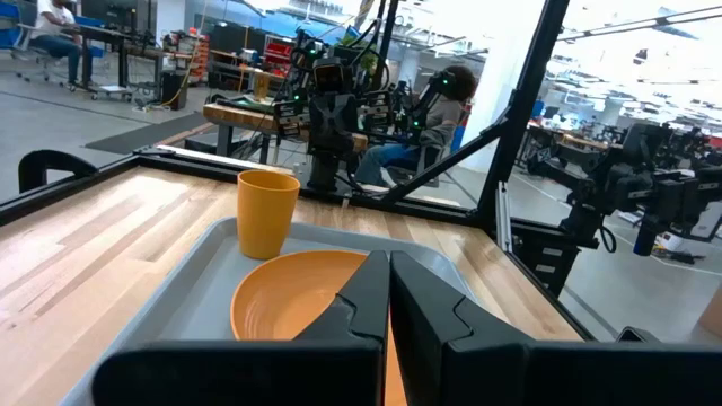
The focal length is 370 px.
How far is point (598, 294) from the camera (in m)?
2.712
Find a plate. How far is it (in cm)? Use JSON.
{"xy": [284, 294], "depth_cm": 39.5}
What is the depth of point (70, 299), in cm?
33.9
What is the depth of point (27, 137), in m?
3.174
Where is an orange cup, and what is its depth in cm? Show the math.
Location: (266, 208)
Opposite edges: (237, 213), (292, 216)
Span in the image = sqrt((292 - 237)^2 + (216 - 213)^2) = 55 px
Real span ≈ 6.8 cm
Depth = focal length * real span / span in the image = 370 * 6.8 / 55 = 45.7 cm
